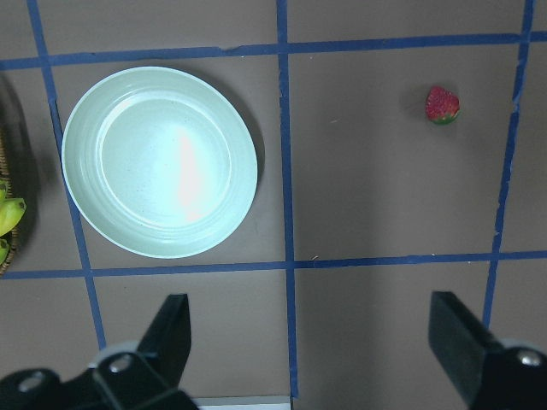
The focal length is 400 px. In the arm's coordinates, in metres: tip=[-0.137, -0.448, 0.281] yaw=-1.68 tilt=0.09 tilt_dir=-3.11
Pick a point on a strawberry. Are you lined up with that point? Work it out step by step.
Strawberry: pixel (443, 102)
Going straight down, the gripper lands at: (293, 163)
Error right in the picture ≈ 0.145 m
Error up in the picture ≈ 0.061 m
Picture right, in the arm's axes = (cos(yaw), sin(yaw)) = (cos(-1.68), sin(-1.68)) = (-0.109, -0.994)
Picture up, in the arm's axes = (-sin(yaw), cos(yaw)) = (0.994, -0.109)
Move = error right × picture right + error up × picture up = 0.145 × (-0.109, -0.994) + 0.061 × (0.994, -0.109) = (0.045, -0.151) m
Target = tip + move = (-0.137, -0.448) + (0.045, -0.151) = (-0.092, -0.599) m
Length of the move = √(0.045² + (-0.151)²) = 0.158 m
Lined up (within 0.02 m)? 0.158 ≥ 0.02, so no
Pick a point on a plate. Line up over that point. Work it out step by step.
Plate: pixel (158, 155)
Going straight down, the gripper lands at: (293, 163)
Error right in the picture ≈ -0.143 m
Error up in the picture ≈ 0.011 m
Picture right, in the arm's axes = (cos(yaw), sin(yaw)) = (cos(-1.68), sin(-1.68)) = (-0.109, -0.994)
Picture up, in the arm's axes = (-sin(yaw), cos(yaw)) = (0.994, -0.109)
Move = error right × picture right + error up × picture up = -0.143 × (-0.109, -0.994) + 0.011 × (0.994, -0.109) = (0.027, 0.141) m
Target = tip + move = (-0.137, -0.448) + (0.027, 0.141) = (-0.110, -0.307) m
Length of the move = √(0.027² + 0.141²) = 0.144 m
Lined up before moving (within 0.02 m)? 0.144 ≥ 0.02, so no
